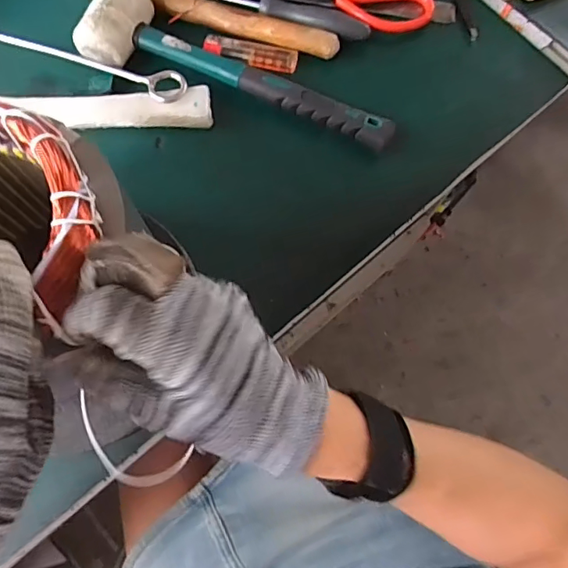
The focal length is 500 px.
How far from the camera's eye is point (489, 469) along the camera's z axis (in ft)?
1.011

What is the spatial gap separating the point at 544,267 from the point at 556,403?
0.311m

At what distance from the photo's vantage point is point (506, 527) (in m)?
0.300

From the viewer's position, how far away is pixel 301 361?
40.36 inches

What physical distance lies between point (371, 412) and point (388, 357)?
33.09 inches

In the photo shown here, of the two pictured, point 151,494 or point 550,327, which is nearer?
point 151,494

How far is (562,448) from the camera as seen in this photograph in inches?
40.12

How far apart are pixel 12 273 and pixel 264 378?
0.124 metres

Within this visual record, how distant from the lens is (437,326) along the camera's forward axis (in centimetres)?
118.4

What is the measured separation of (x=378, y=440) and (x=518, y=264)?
1.033m

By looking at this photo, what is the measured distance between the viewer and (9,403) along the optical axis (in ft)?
0.659

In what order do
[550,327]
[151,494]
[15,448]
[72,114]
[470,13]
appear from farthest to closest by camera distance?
1. [550,327]
2. [151,494]
3. [470,13]
4. [72,114]
5. [15,448]

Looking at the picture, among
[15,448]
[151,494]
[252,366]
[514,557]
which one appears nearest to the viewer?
[15,448]

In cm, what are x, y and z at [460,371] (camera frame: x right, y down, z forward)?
(37.6, 18.4, 108.1)

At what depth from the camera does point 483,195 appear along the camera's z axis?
1.216 m

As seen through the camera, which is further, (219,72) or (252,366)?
(219,72)

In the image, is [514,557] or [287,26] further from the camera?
[287,26]

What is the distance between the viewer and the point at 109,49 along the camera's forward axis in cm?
42.0

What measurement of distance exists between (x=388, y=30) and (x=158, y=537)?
55.1 cm

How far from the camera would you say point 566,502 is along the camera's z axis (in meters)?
0.318

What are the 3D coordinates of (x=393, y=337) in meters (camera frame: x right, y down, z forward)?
(0.252, 0.121, 1.166)

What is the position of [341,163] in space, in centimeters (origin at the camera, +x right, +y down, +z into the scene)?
(5.1, -10.6, 43.5)

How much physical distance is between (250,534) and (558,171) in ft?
3.584
